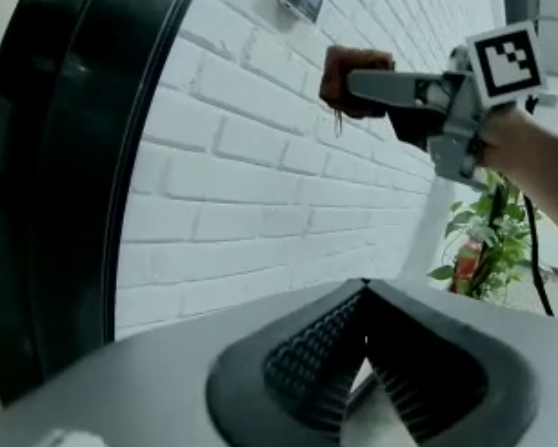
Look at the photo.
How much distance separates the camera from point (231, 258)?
0.484 m

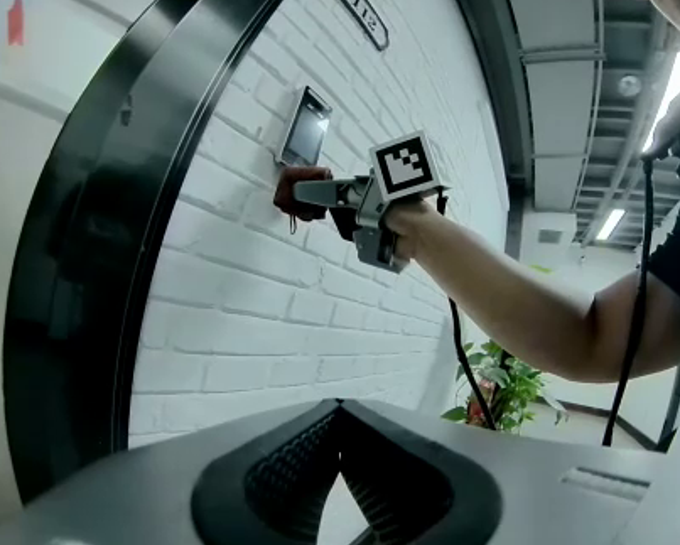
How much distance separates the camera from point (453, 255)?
0.280 m

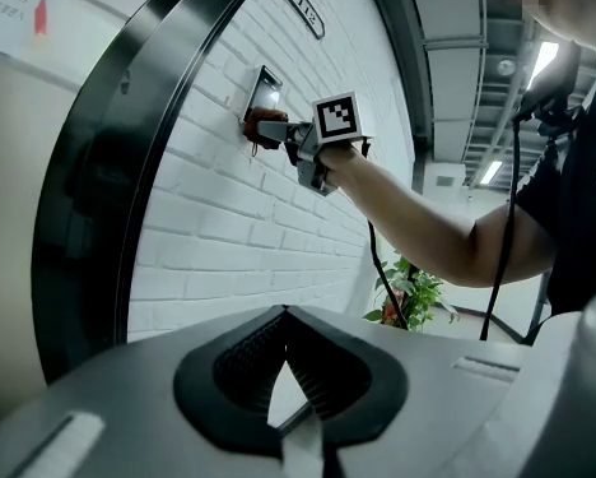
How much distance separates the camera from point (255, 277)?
0.488 m

